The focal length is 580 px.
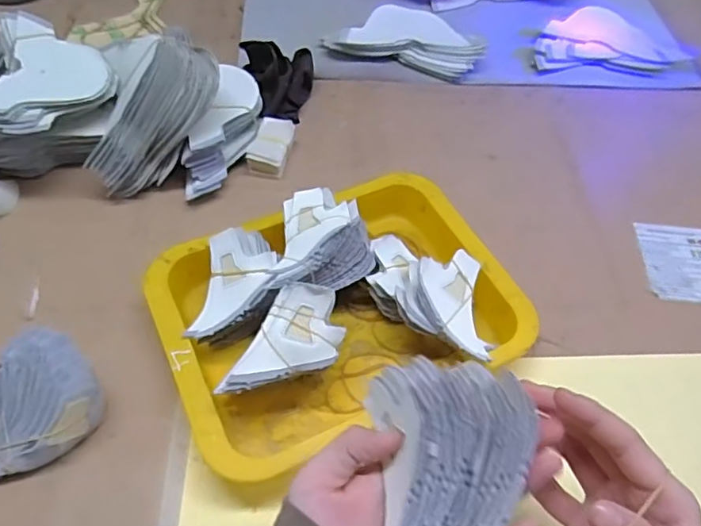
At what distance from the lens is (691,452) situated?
40.8cm

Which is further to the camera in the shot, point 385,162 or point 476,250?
point 385,162

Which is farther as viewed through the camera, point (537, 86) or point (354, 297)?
point (537, 86)

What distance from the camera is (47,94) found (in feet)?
1.622

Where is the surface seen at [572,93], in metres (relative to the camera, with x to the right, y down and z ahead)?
(0.255, -0.195, 0.651)

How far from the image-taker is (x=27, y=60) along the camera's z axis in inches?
20.35

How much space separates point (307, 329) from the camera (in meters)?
0.382

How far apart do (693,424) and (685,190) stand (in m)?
0.258

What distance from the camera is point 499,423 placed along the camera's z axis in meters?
0.270

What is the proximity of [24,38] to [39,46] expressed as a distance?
15 millimetres

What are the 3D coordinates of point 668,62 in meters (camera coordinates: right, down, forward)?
(0.389, -0.245, 0.686)

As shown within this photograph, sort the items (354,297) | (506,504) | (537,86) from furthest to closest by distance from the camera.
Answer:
(537,86)
(354,297)
(506,504)

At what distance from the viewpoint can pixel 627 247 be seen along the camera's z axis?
20.56 inches

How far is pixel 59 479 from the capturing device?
38.3cm

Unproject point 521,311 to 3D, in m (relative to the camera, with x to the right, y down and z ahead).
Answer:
(0.129, 0.036, 0.429)

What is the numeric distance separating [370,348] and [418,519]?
7.47 inches

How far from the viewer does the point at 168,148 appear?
0.515 metres

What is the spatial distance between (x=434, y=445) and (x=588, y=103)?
513 millimetres

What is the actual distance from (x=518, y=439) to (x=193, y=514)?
0.222m

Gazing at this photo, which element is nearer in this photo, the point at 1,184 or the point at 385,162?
the point at 1,184

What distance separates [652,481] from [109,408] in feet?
1.136

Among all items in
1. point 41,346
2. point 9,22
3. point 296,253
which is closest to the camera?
point 41,346

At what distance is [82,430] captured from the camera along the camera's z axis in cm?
38.4
